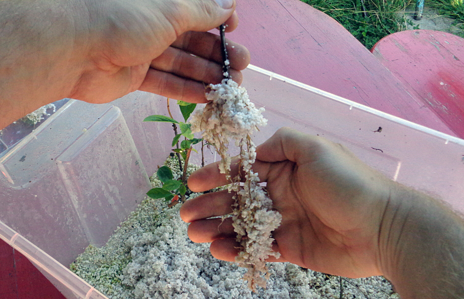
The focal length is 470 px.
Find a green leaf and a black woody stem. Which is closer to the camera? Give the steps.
Green leaf: pixel (160, 119), depth ≈ 44.9 cm
Black woody stem: pixel (224, 52), depth ≈ 39.1 cm
Comparison: 39.1 < 44.9
Answer: black woody stem
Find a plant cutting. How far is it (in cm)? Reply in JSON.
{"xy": [249, 196], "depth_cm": 42.3}
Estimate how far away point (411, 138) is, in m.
0.506
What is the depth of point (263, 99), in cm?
56.0
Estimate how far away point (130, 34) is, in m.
0.365
